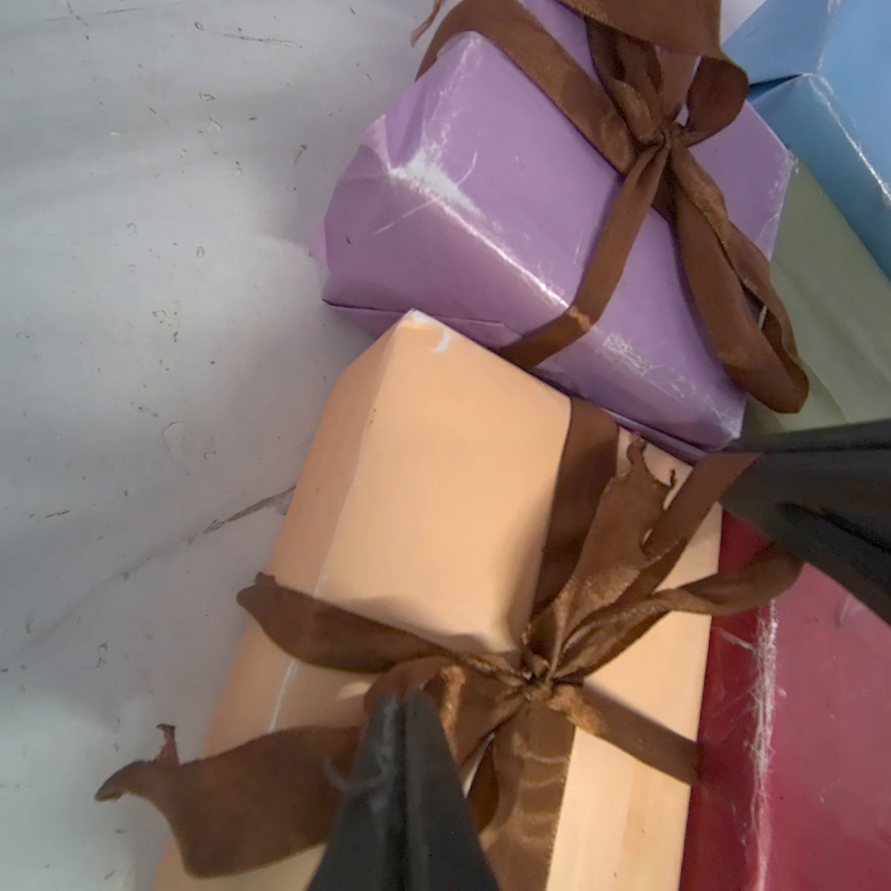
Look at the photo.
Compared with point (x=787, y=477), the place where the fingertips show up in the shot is lower.
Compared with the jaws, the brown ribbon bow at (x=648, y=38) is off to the right.
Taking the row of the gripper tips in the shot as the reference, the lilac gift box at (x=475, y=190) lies above it.
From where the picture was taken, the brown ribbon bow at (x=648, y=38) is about 0.15 meters away.
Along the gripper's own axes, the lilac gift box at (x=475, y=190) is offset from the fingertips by 0.02 meters right, 0.08 meters up and 0.08 meters forward.
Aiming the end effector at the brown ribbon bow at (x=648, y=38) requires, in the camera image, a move up.
